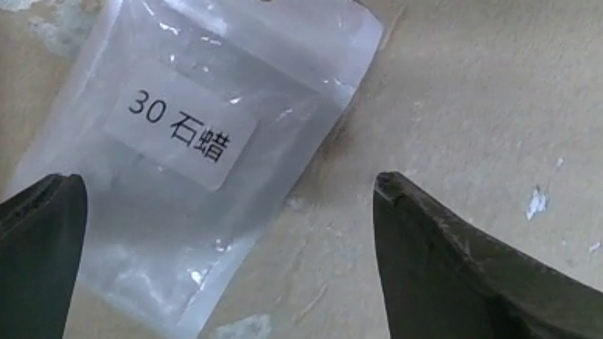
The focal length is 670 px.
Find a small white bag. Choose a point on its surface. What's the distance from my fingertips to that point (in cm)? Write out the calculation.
Where the fingertips would meet: at (226, 189), depth ≈ 14.8 cm
Small white bag: at (230, 45), depth ≈ 15.2 cm
Forward = object depth − fingertip depth = 15.2 − 14.8 = 0.4 cm
Right of the fingertips ≈ 0.1 cm
Down from the fingertips ≈ -3.2 cm
Total distance = √(forward² + right² + down²) = √(0.4² + 0.1² + (-3.2)²) = 3.2 cm
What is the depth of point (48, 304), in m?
0.12
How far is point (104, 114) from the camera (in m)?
0.15
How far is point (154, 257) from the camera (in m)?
0.17
